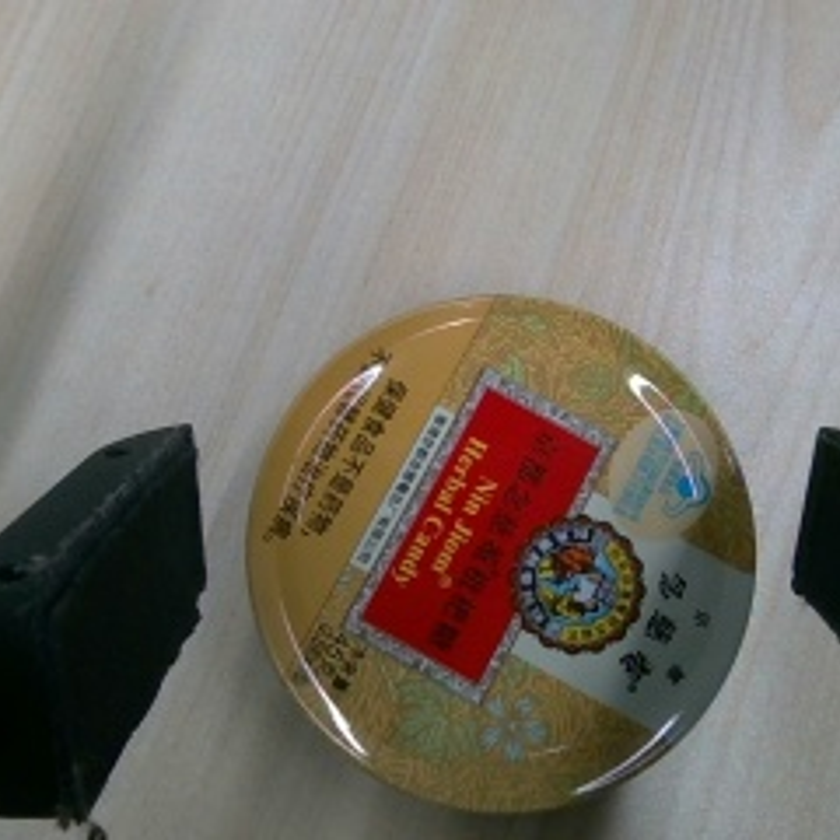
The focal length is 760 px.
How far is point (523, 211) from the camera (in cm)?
13.7
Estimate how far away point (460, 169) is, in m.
0.137
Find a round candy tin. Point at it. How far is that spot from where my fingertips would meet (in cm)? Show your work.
Where the fingertips would meet: at (503, 463), depth ≈ 11.2 cm
Round candy tin: at (502, 516), depth ≈ 10.4 cm
Ahead = object depth - fingertip depth = 10.4 - 11.2 = -0.8 cm
Right of the fingertips ≈ -0.1 cm
Down from the fingertips ≈ 0.7 cm
Total distance = √(ahead² + right² + down²) = √((-0.8)² + (-0.1)² + 0.7²) = 1.1 cm
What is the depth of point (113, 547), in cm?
7.2
